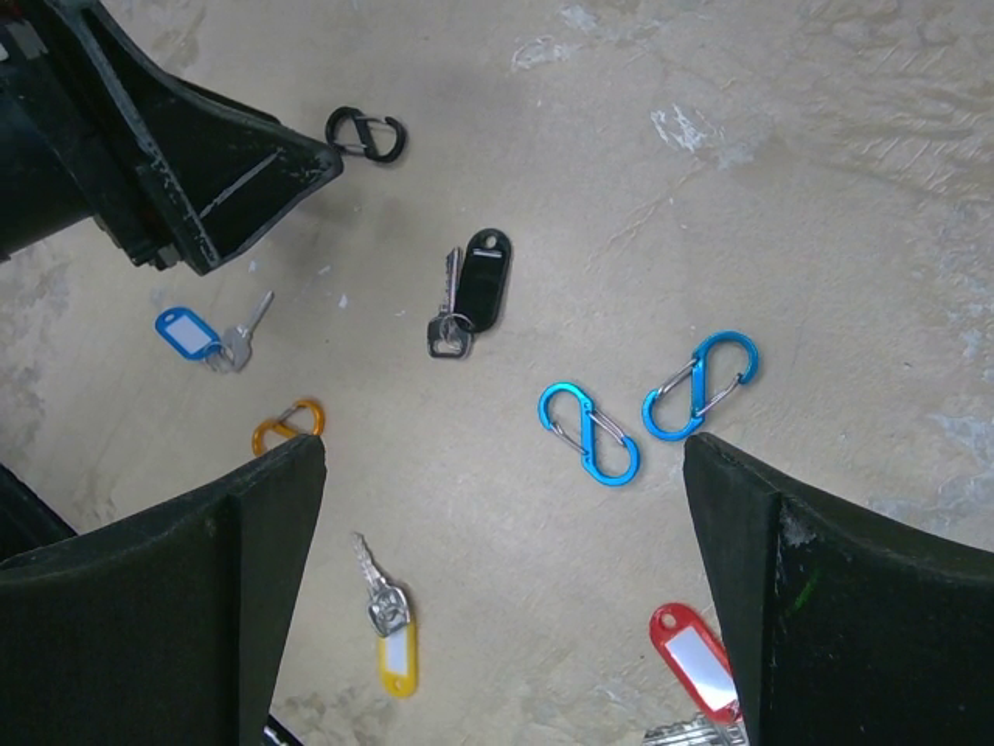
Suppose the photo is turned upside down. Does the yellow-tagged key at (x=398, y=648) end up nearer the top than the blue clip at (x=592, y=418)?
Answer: yes
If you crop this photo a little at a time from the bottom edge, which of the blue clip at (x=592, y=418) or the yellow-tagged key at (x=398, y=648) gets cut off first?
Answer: the yellow-tagged key
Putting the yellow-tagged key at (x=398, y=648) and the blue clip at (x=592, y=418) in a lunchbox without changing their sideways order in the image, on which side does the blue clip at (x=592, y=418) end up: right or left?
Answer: right
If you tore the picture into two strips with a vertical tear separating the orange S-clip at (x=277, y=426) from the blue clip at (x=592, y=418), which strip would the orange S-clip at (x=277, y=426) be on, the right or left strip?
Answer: left
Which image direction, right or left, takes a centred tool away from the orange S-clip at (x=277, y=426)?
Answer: right
